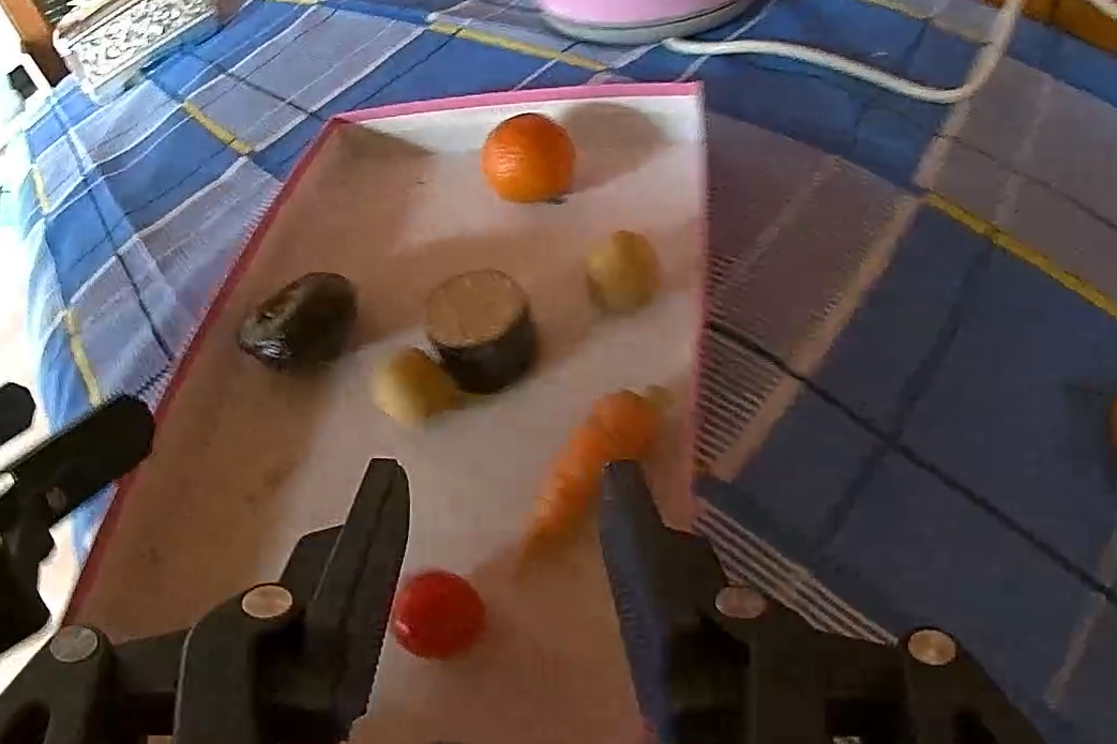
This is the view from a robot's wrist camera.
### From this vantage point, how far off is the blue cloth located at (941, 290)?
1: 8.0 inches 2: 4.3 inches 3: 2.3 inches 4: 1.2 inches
1

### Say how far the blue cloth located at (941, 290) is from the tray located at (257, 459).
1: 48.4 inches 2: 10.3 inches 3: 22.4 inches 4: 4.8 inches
2

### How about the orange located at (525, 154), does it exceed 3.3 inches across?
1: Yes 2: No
2

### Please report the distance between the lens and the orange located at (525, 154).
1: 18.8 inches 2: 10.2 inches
2

